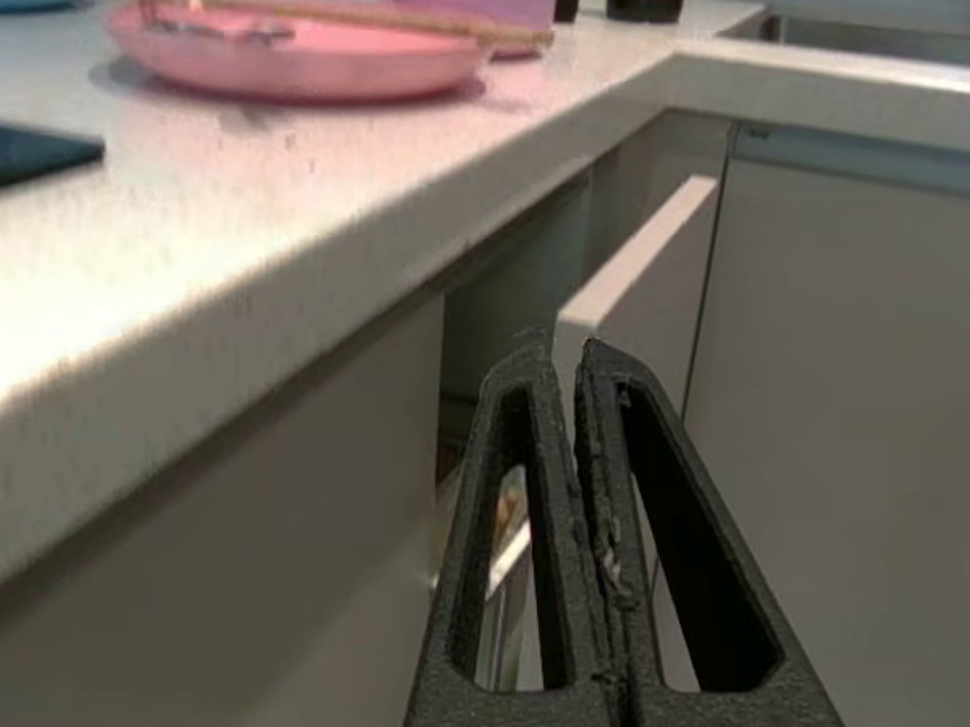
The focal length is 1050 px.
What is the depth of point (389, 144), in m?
0.415
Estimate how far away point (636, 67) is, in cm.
65.1
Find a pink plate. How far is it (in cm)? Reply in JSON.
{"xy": [341, 63], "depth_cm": 45.3}
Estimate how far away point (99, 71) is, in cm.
49.9
